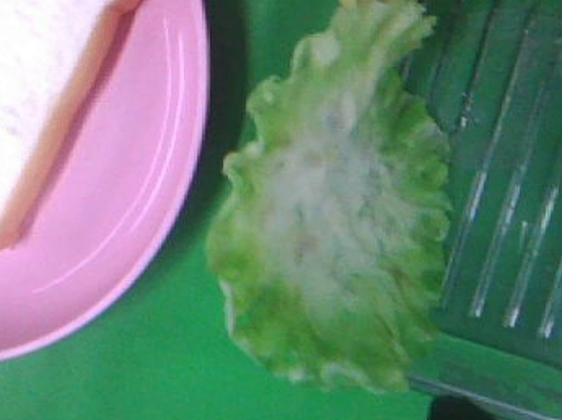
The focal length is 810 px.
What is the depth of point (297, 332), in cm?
20.6
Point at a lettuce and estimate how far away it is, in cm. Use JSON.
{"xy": [329, 225], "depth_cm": 22.7}
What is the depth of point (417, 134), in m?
0.259
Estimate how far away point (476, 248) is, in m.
0.264
